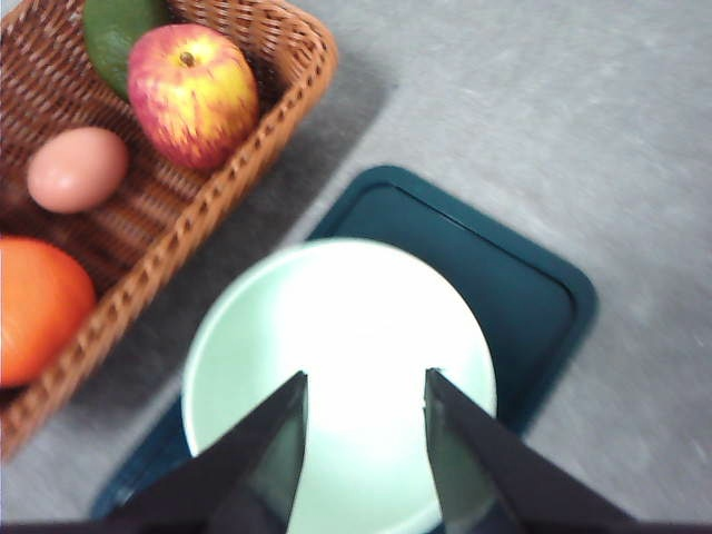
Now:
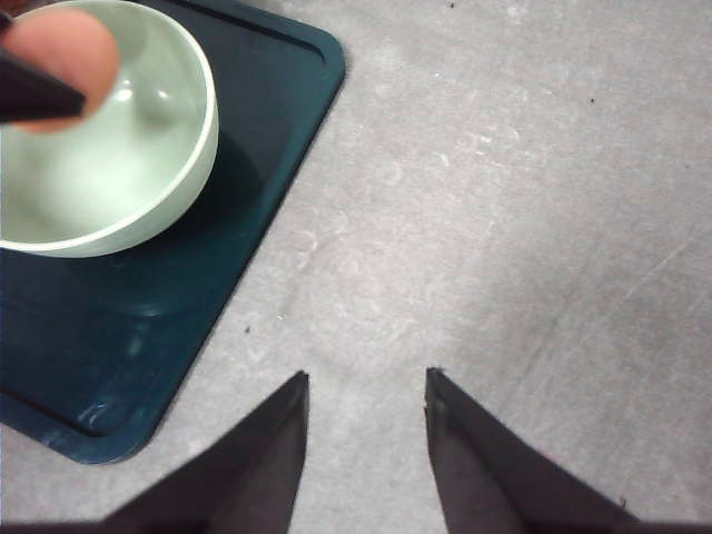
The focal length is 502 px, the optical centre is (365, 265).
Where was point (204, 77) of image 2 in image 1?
[493, 385]
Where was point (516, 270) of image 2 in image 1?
out of view
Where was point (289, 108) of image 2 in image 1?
[530, 354]
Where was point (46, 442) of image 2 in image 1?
out of view
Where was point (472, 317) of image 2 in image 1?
out of view
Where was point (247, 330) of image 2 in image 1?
out of view
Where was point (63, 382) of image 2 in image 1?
out of view
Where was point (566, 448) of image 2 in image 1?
out of view
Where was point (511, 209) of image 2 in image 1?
out of view
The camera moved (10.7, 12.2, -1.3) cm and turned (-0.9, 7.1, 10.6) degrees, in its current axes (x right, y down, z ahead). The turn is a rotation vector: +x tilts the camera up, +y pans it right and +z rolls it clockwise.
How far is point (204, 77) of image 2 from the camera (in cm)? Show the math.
Same point in image 1: (493, 385)
Lens distortion: small
Corrected for the turn = (493, 385) rotated by (0.9, -7.1, -10.6) degrees = (447, 355)
Shift in y = 355 - 77 = 278 px
Pixels from centre = 355 - 265 = 90 px
Depth = (focal length × move down - pixels from centre × move ahead) / shift = (502 × 12.2 - 90 × (-1.3)) / 278 = (6124.4 - (-117)) / 278 = 6241.4 / 278 = 22.5 cm
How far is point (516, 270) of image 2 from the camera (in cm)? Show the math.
Same point in image 1: out of view, so can't triangulate
Estimated depth ≈ 26.6 cm
